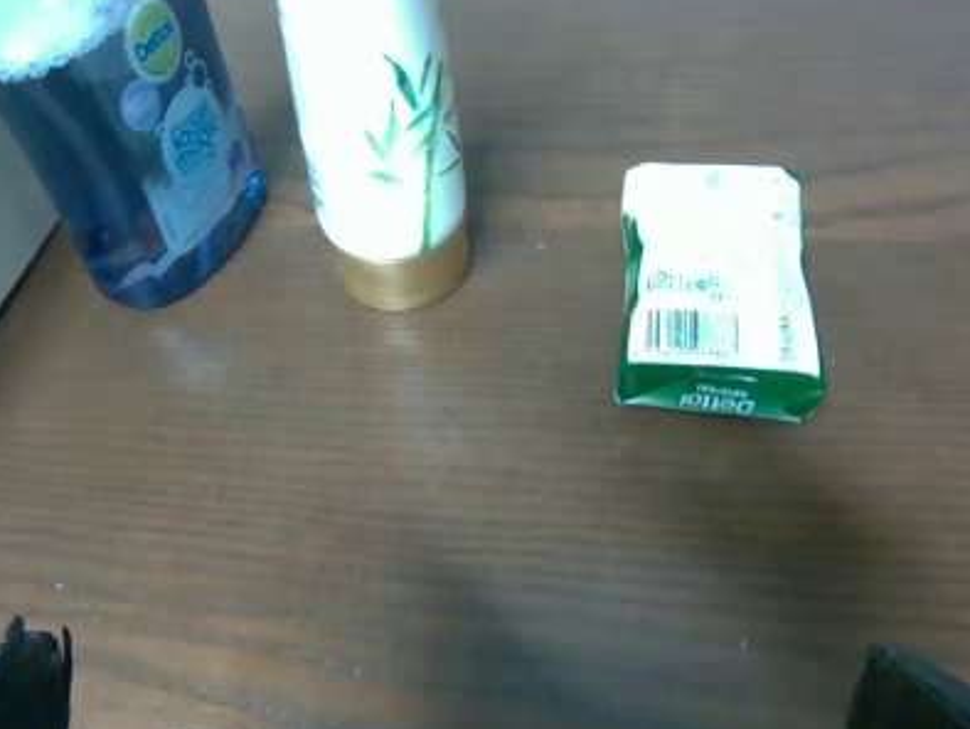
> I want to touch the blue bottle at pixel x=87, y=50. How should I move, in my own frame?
left by 0.101 m, then up by 0.071 m, then forward by 0.163 m
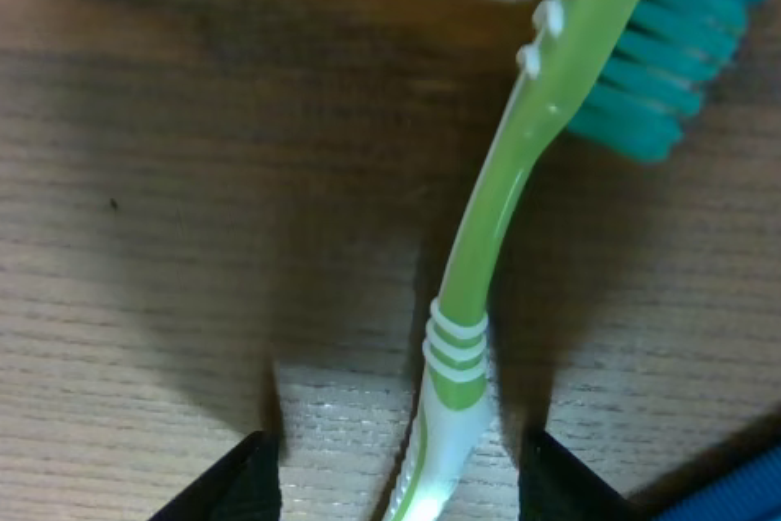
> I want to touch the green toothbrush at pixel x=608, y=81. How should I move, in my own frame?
right by 0.025 m, then up by 0.065 m, then back by 0.009 m
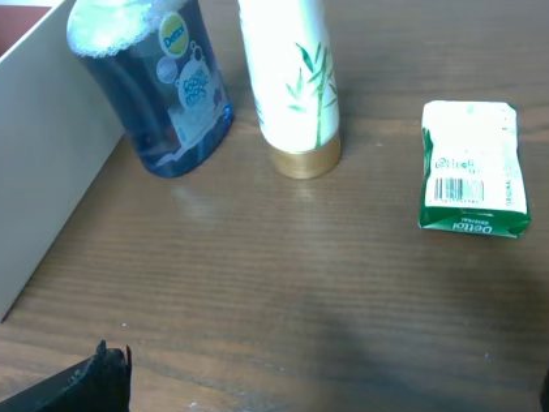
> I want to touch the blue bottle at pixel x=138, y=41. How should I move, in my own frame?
left by 0.101 m, then up by 0.071 m, then forward by 0.163 m
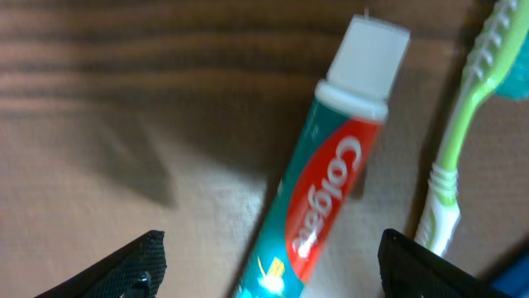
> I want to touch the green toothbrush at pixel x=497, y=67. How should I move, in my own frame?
right by 0.068 m, then up by 0.060 m, then forward by 0.009 m
